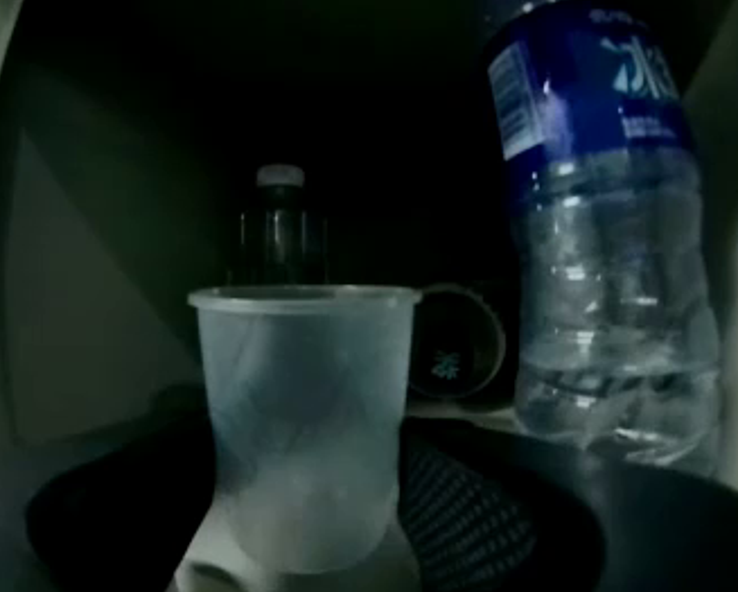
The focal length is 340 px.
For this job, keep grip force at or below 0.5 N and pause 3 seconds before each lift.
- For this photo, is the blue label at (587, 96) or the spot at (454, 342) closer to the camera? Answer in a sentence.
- The blue label is closest.
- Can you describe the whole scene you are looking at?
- I see a dim, enclosed-looking space with a translucent plastic cup in front, between dark gripper parts. A clear bottle with a blue label is on the right, and another bottle with a light cap stands in the shadows behind the cup. A dark round object with a pale rim is also visible in the background.
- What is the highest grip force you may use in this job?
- 0.5 N
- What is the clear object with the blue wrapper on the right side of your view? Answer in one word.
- Bottle
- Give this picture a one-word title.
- Shadows
